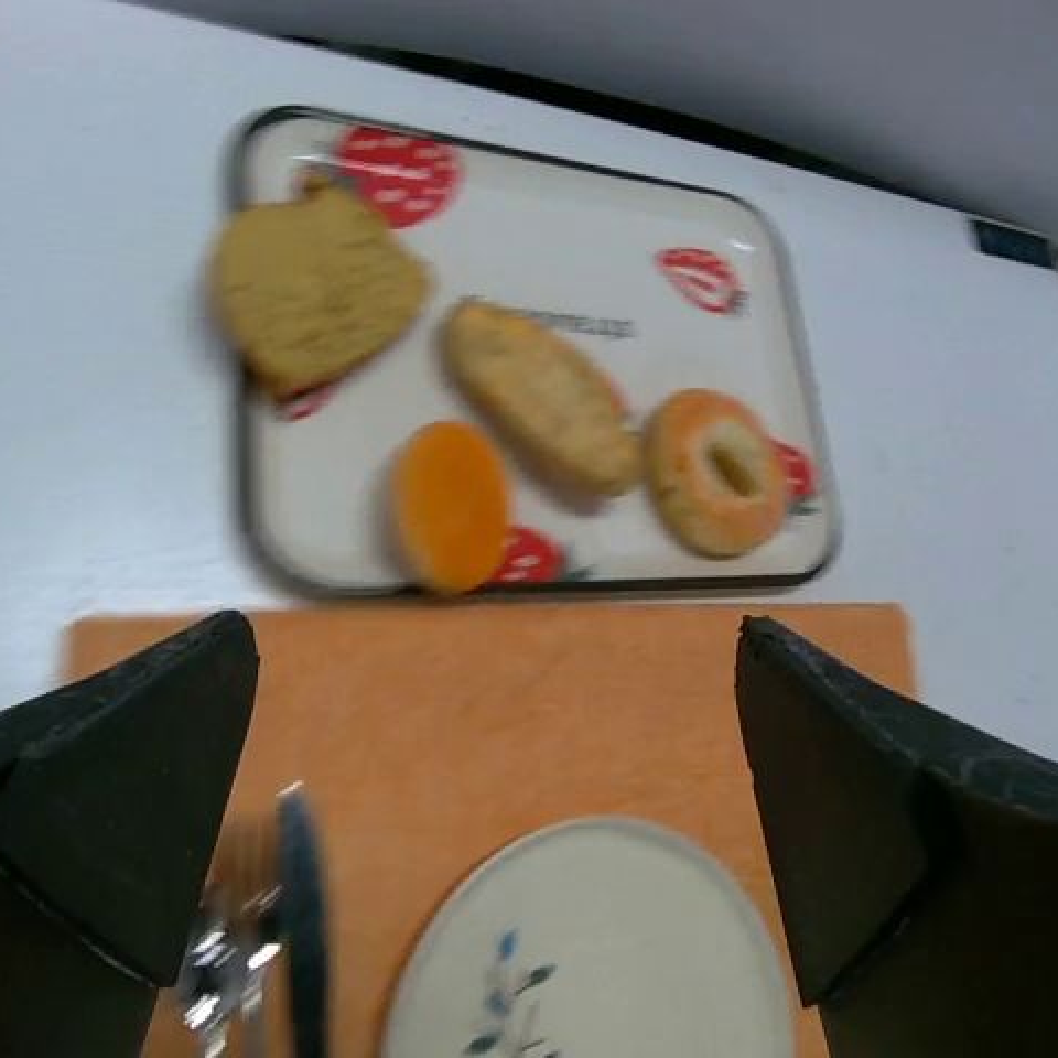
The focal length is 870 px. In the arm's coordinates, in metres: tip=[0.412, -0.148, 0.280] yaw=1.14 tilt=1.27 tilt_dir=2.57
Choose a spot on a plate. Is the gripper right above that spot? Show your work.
Plate: at (600, 937)
Spot straight below the gripper: (253, 763)
Gap right in the image ≈ 0.165 m
Gap up in the image ≈ -0.072 m
Image right, in the arm's axes = (cos(yaw), sin(yaw)) = (cos(1.14), sin(1.14)) = (0.418, 0.909)
Image up, in the arm's axes = (-sin(yaw), cos(yaw)) = (-0.909, 0.418)
Move = gap right × image right + gap up × image up = 0.165 × (0.418, 0.909) + (-0.072) × (-0.909, 0.418) = (0.134, 0.120) m
New position = tip + move = (0.412, -0.148) + (0.134, 0.120) = (0.546, -0.028) m
Distance to move = √(0.134² + 0.120²) = 0.180 m
Lined up (within 0.02 m)? 0.180 ≥ 0.02, so no
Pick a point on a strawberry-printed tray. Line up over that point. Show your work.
Strawberry-printed tray: at (664, 276)
Spot straight below the gripper: (253, 763)
Gap right in the image ≈ 0.214 m
Gap up in the image ≈ 0.306 m
Image right, in the arm's axes = (cos(yaw), sin(yaw)) = (cos(1.14), sin(1.14)) = (0.418, 0.909)
Image up, in the arm's axes = (-sin(yaw), cos(yaw)) = (-0.909, 0.418)
Move = gap right × image right + gap up × image up = 0.214 × (0.418, 0.909) + 0.306 × (-0.909, 0.418) = (-0.189, 0.322) m
New position = tip + move = (0.412, -0.148) + (-0.189, 0.322) = (0.223, 0.174) m
Distance to move = √((-0.189)² + 0.322²) = 0.373 m
Lined up already (within 0.02 m)? 0.373 ≥ 0.02, so no
